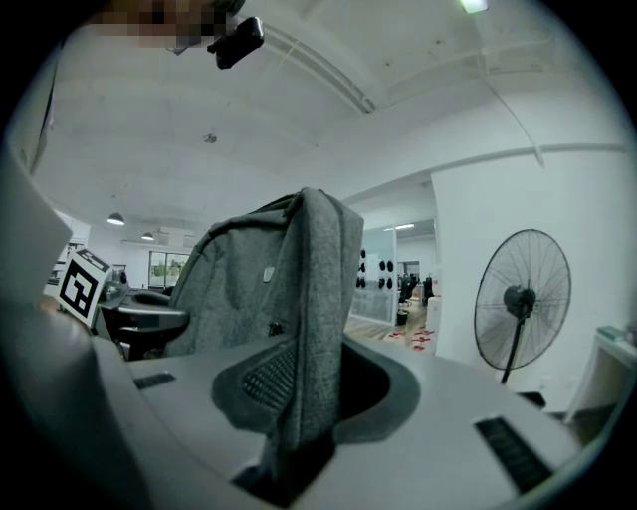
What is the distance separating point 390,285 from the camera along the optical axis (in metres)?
3.289

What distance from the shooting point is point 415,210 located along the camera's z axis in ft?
9.608

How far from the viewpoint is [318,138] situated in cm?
237.9

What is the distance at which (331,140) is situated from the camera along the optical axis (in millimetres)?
2110

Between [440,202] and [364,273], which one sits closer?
[440,202]

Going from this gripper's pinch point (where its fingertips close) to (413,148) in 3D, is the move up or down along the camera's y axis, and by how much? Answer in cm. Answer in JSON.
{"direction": "up", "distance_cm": 114.0}

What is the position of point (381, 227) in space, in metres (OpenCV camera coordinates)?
(1.544, -0.730, 3.545)

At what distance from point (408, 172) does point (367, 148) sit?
0.698 m

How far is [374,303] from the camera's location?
11.722ft

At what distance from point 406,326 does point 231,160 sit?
218.46 inches

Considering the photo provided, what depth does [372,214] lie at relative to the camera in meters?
3.731

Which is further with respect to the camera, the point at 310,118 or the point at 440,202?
the point at 310,118

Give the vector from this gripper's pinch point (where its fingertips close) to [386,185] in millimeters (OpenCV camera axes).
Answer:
(733, -825, 1355)

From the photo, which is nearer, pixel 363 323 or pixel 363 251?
pixel 363 323

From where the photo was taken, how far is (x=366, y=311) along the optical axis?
146.84 inches

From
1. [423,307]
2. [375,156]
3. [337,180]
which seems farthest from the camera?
[423,307]

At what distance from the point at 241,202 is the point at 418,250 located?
23.662ft

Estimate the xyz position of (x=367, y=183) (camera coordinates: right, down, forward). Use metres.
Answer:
(0.557, -0.847, 1.596)

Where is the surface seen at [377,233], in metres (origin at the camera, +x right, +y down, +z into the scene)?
(1.468, -0.590, 3.632)

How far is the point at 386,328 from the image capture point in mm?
3017

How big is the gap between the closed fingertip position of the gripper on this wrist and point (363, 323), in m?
3.846

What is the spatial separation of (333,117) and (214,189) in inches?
153.40

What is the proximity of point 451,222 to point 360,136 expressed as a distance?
62.85 inches

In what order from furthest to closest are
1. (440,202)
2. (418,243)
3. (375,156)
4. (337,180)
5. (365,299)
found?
(418,243) > (365,299) > (337,180) > (375,156) > (440,202)

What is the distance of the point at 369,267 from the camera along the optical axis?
3741 mm

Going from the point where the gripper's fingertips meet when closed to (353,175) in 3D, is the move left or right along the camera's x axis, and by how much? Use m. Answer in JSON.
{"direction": "right", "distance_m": 0.444}

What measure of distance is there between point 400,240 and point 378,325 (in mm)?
4474
